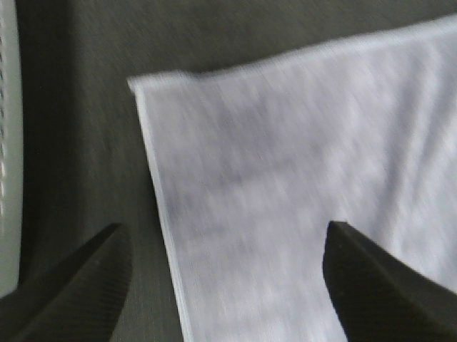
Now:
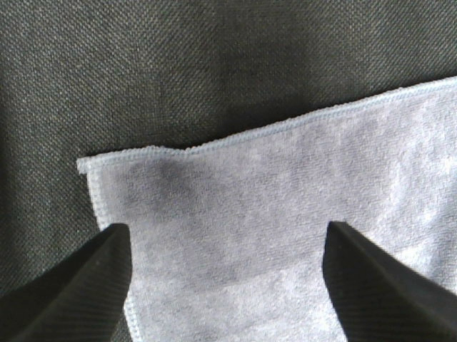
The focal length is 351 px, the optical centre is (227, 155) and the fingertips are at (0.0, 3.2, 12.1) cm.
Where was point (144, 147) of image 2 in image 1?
[173, 70]
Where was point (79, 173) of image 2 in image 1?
[128, 87]
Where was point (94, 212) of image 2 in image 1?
[140, 123]
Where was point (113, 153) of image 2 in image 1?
[152, 73]
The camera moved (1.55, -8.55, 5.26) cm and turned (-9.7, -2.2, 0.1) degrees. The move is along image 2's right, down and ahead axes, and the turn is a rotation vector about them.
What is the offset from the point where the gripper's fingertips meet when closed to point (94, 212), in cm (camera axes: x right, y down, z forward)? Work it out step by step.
In image 1: (140, 123)
Lens distortion: small
Corrected for the turn = (140, 123) rotated by (9.7, 2.2, -0.1) degrees = (152, 62)
Shift in y = 62 − 212 = -150 px
Pixels from centre = 62 − 155 = -93 px
Depth = (focal length × move down − pixels from centre × move ahead) ÷ shift = (351 × (-8.55) − (-93) × 5.26) ÷ (-150) = (-3001.05 − (-489.18)) ÷ (-150) = -2511.87 ÷ (-150) = 16.7 cm
Right of the camera = (x − centre x) × depth ÷ focal length = (94 − 227) × 16.7 ÷ 351 = -6.3 cm
Down from the camera = (y − centre y) × depth ÷ focal length = (212 − 155) × 16.7 ÷ 351 = 2.7 cm
From the fingertips = (right, down, depth) − fingertips = (-6.3, 2.7, 16.7) − (0.0, 3.2, 12.1) = (-6.3, -0.5, 4.6) cm
If I closed now, would that point be between the fingertips? no
